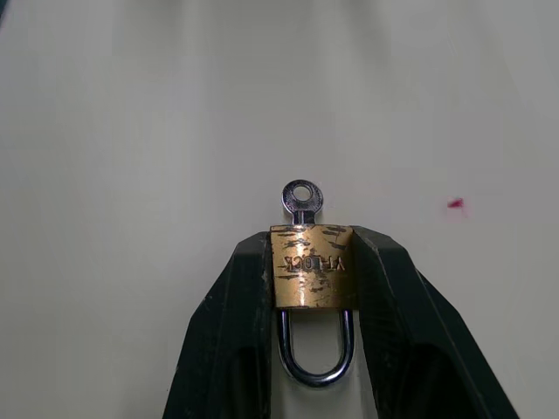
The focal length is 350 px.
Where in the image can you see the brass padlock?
(312, 278)

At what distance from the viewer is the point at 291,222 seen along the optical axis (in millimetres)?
110

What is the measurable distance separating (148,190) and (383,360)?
84mm

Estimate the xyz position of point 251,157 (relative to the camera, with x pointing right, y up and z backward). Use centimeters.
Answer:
(-0.8, 1.8, -11.8)

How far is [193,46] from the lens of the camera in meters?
0.138

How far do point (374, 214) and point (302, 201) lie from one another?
0.026 m

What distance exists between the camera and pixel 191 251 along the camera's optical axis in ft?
0.345

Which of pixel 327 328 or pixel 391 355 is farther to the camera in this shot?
pixel 327 328

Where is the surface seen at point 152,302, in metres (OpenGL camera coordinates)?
(-0.035, -0.026, -0.098)

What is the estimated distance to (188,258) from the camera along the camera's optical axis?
0.342ft

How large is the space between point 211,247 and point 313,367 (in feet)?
0.148

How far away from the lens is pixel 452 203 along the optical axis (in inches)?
4.57

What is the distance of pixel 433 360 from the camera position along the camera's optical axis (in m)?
0.060

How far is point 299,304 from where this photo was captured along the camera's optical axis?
0.282 feet

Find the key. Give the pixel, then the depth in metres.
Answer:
[303,199], 0.108 metres

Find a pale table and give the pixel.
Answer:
(132,131)

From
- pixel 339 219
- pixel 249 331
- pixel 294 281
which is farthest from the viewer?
pixel 339 219

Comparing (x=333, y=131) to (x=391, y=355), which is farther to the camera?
(x=333, y=131)

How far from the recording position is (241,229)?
0.110 meters

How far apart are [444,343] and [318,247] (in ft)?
0.128
